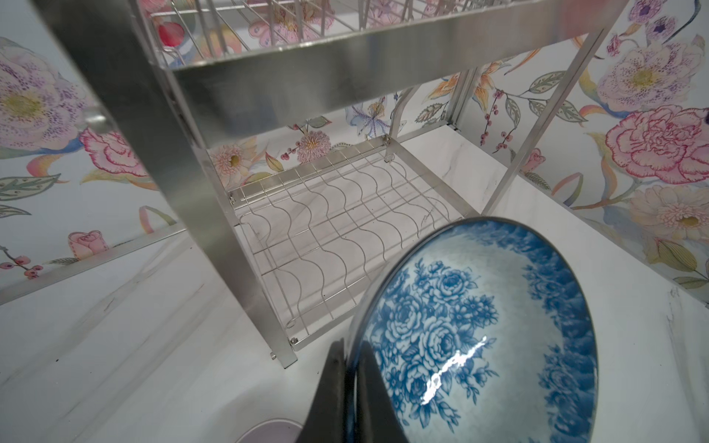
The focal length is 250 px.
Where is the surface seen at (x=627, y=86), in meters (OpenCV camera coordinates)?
(0.516, -0.224, 0.462)

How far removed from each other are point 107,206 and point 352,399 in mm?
550

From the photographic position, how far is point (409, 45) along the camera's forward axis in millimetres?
123

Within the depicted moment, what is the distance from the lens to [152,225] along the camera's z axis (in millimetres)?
489

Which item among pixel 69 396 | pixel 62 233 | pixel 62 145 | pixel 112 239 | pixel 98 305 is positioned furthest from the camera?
pixel 112 239

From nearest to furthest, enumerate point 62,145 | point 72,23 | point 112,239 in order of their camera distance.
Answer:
point 72,23, point 62,145, point 112,239

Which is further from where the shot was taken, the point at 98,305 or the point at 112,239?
the point at 112,239

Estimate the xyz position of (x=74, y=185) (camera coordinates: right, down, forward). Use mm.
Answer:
(-428, -43, 383)

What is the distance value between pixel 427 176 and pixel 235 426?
0.484 meters

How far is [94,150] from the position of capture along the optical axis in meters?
0.373

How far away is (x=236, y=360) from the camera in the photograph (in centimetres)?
35.0

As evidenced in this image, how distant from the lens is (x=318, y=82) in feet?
0.354

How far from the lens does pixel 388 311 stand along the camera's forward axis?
120 mm

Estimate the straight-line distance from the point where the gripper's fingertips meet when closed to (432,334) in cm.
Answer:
6.2

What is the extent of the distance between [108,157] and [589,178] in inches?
36.92

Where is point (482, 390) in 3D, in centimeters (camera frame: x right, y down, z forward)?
(7.1, 8.8, 13.4)

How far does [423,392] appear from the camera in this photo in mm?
128

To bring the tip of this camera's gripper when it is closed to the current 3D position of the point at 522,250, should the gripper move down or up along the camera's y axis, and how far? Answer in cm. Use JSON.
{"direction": "up", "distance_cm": 3.6}

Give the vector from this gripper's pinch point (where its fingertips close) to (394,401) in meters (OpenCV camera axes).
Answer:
(0.022, 0.033, 0.025)

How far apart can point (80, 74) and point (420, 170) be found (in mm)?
508

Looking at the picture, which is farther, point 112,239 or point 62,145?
point 112,239

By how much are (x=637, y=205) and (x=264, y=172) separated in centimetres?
79.5

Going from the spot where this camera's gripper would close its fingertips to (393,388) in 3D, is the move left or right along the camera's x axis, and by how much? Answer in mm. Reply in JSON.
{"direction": "right", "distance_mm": 21}

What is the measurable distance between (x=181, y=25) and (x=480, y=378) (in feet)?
1.619

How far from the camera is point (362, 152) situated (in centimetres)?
58.0

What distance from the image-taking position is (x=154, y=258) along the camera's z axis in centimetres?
43.9
